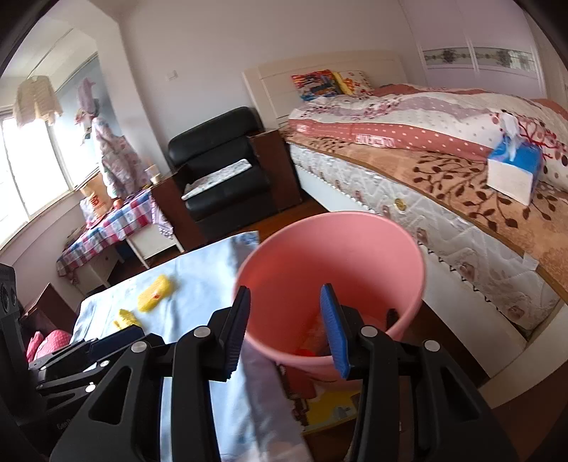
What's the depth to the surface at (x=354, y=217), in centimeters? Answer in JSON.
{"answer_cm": 30.5}
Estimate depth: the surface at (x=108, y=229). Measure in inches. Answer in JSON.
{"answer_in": 48.3}
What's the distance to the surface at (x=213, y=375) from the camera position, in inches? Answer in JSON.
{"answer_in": 2.5}
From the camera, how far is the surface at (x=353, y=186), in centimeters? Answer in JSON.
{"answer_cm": 75.2}
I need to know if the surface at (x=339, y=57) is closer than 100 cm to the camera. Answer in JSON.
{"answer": false}
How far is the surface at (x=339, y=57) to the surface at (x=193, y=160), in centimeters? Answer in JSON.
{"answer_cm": 169.1}
